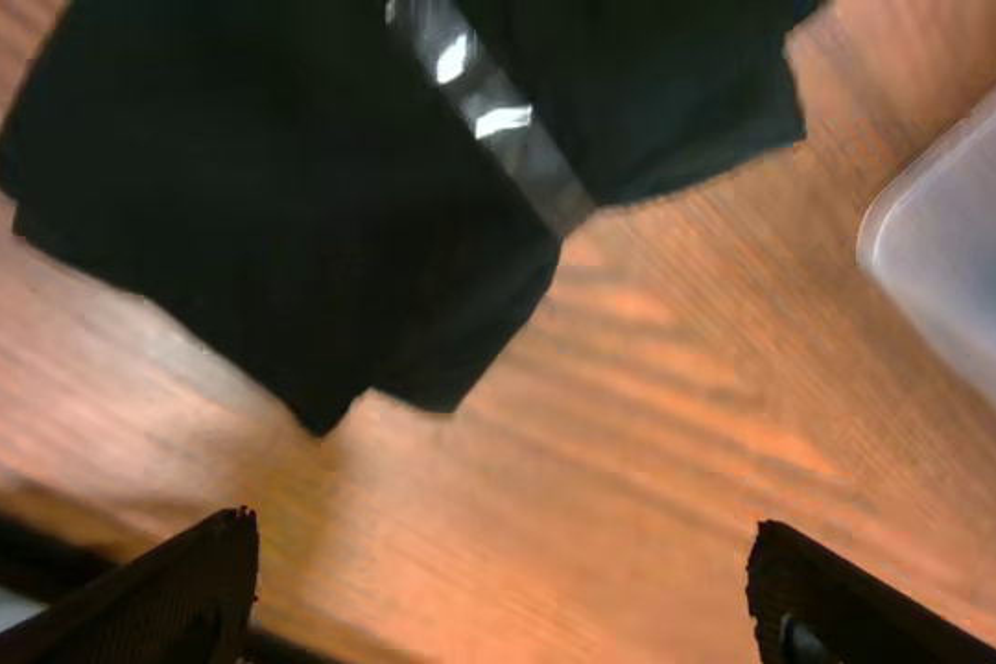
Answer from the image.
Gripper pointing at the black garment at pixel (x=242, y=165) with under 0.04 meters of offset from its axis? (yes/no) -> no
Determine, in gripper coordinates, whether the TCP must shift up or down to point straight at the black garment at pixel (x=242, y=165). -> up
